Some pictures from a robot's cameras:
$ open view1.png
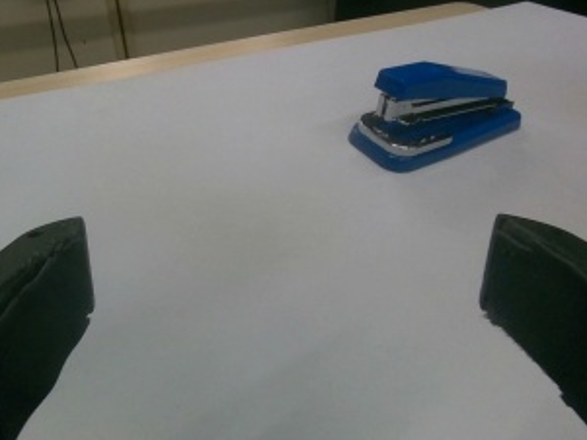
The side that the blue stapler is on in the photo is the right.
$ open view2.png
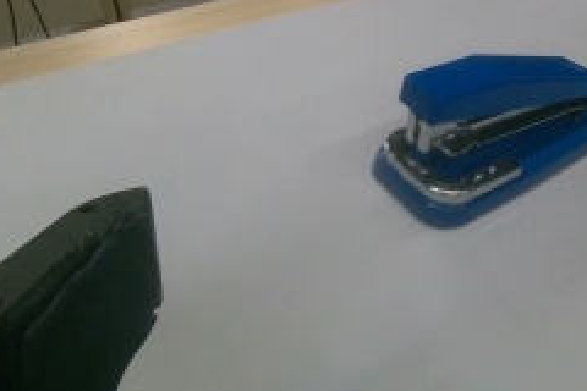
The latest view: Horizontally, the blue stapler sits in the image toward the right.
